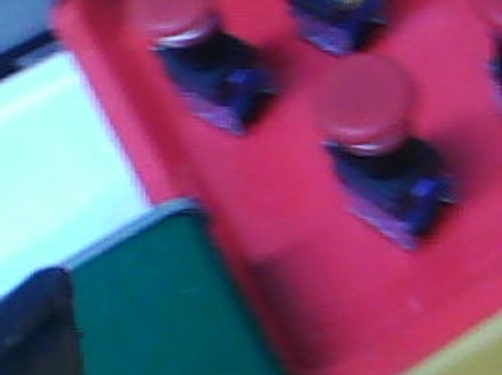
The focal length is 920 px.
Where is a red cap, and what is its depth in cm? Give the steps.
Position in the image: (368, 97)
Edges: (358, 154), (372, 56)
Apparent size = sqrt((372 - 358)^2 + (154 - 56)^2) = 99 px
True size ≈ 3.5 cm
Distance = focal length * true size / apparent size = 920 * 3.5 / 99 = 32.5 cm
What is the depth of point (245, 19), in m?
0.45
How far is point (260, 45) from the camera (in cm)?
43.8
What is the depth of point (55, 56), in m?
0.47
